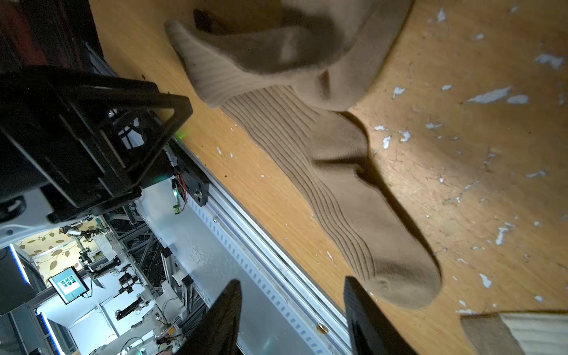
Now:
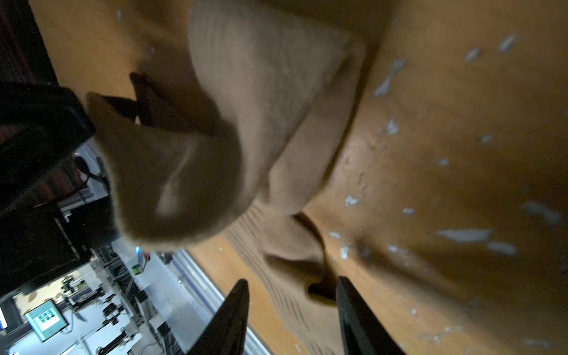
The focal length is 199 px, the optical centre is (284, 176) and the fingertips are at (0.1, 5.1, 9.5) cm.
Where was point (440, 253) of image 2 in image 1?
[469, 118]
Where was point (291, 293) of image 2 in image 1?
[336, 187]
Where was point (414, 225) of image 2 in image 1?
[449, 99]
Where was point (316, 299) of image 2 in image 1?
[363, 180]
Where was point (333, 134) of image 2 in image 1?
[394, 27]
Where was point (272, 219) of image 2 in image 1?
[324, 124]
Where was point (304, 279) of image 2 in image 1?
[353, 165]
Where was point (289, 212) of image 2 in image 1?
[345, 106]
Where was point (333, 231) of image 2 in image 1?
[378, 125]
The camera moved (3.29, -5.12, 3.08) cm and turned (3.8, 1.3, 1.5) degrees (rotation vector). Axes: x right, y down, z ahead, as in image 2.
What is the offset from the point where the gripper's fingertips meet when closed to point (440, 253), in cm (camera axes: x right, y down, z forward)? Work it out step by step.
In image 1: (469, 118)
Lens distortion: small
With the camera's turn undone = (469, 118) rotated by (-3.8, -1.3, -1.5) degrees = (456, 129)
Parallax in y = 129 - 253 = -124 px
Pixels from centre = 129 - 176 = -47 px
Depth = (focal length * move down - pixels from centre * move ahead) / parallax = (199 * (-5.12) - (-47) * 3.08) / (-124) = (-1018.88 - (-144.76)) / (-124) = -874.12 / (-124) = 7.0 cm
Right of the camera ≈ 5.5 cm
Down from the camera ≈ 2.5 cm
Offset = (right, down, depth) - fingertips = (5.5, 2.5, 7.0) - (0.1, 5.1, 9.5) = (5.4, -2.6, -2.5) cm
Between the fingers? no
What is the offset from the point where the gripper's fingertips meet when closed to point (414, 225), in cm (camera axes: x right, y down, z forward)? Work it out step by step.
In image 1: (449, 99)
Lens distortion: small, but non-square pixels can throw off triangulation
Estimated depth ≈ 7.9 cm
Right of the camera = (x - centre x) * depth / focal length = (414 - 284) * 7.9 / 199 = 5.2 cm
Down from the camera = (y - centre y) * depth / focal length = (225 - 176) * 7.9 / 199 = 1.9 cm
Offset = (right, down, depth) - fingertips = (5.2, 1.9, 7.9) - (0.1, 5.1, 9.5) = (5.1, -3.2, -1.6) cm
Between the fingers? no
